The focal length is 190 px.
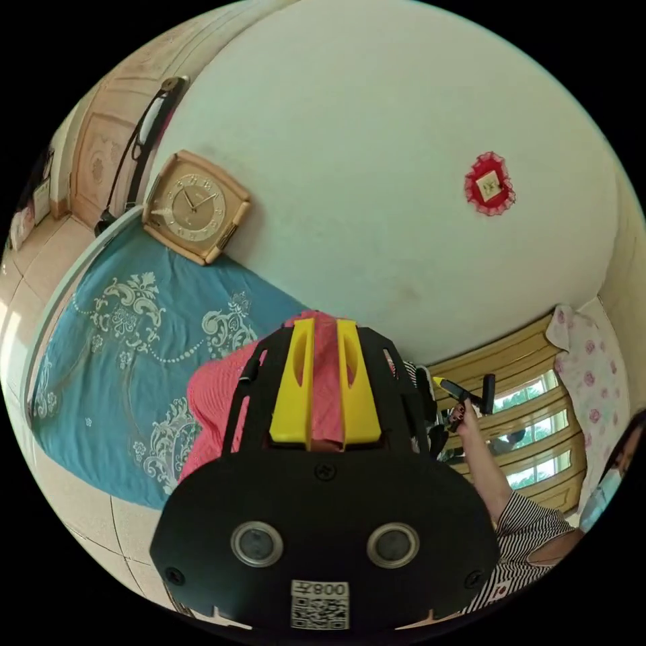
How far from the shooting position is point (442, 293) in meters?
0.952

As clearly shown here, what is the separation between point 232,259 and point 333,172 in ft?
1.925

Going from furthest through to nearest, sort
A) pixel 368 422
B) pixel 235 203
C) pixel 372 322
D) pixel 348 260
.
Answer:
pixel 372 322, pixel 348 260, pixel 235 203, pixel 368 422

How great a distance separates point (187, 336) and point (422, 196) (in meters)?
1.021

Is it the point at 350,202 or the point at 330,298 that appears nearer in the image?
the point at 350,202

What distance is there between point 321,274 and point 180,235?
661mm

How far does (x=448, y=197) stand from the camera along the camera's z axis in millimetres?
549

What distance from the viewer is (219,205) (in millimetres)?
548

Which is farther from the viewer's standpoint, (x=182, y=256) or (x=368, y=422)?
(x=182, y=256)

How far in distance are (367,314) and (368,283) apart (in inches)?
9.30

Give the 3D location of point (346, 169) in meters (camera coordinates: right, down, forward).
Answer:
(0.074, -0.558, 0.517)

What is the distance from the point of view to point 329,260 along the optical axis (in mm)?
834

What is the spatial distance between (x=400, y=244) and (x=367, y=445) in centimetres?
86.3

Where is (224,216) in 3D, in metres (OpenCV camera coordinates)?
(-0.383, -0.428, 0.581)

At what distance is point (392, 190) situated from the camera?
0.568 m

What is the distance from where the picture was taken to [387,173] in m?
0.516

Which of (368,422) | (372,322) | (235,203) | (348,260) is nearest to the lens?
(368,422)

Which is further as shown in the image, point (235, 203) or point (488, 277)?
point (488, 277)

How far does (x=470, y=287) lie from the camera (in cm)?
90.3

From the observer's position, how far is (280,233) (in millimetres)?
722

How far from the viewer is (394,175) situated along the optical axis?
20.50 inches

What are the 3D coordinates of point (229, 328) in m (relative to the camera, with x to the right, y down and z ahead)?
(-0.384, -0.006, 0.702)

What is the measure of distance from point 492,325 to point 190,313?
1923 millimetres
